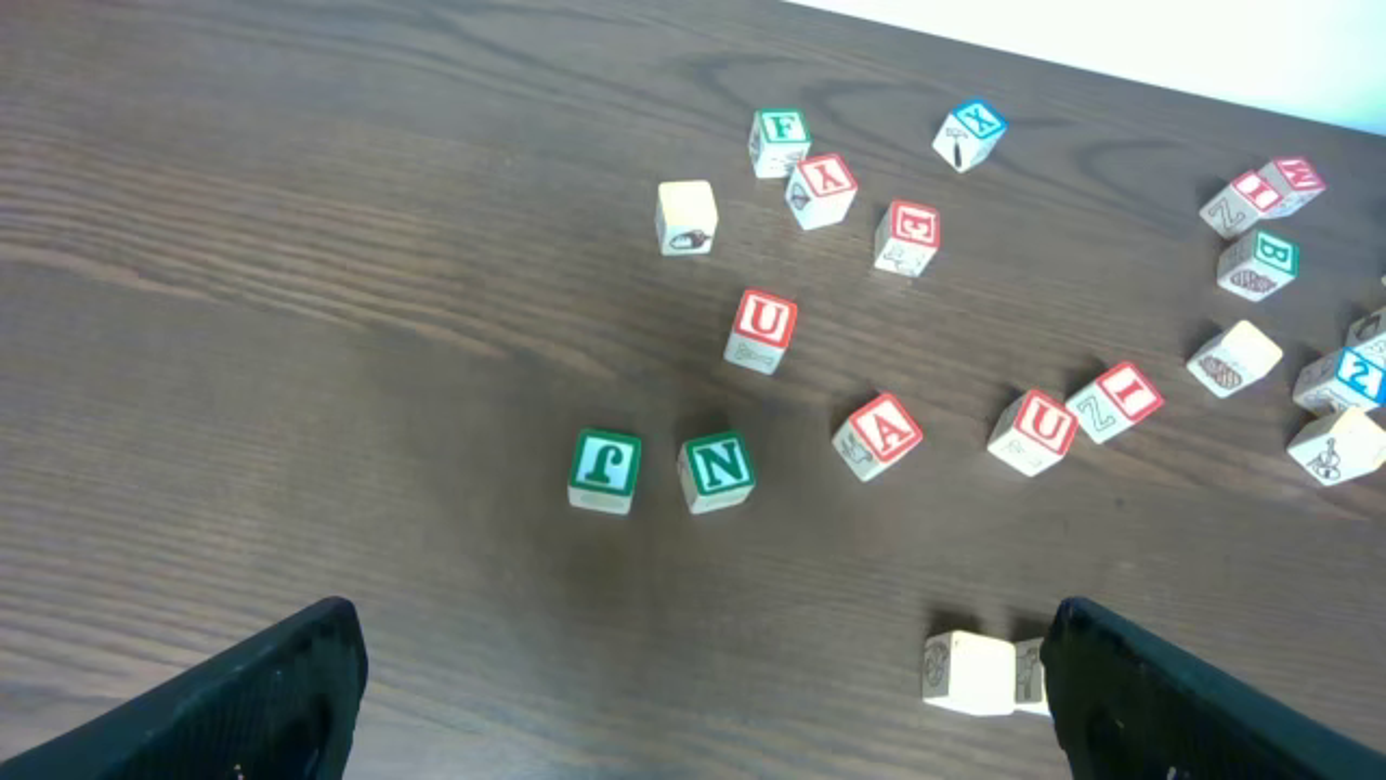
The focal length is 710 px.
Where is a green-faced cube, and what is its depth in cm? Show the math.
Position in the image: (603, 475)
Edge pixels: (597, 510), (611, 434)
Apparent size = sqrt((611 - 597)^2 + (510 - 434)^2) = 77 px
True size ≈ 3.8 cm
Distance = focal length * true size / apparent size = 710 * 3.8 / 77 = 35.0 cm
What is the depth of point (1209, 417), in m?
0.424
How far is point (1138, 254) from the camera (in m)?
0.475
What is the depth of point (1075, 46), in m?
0.543
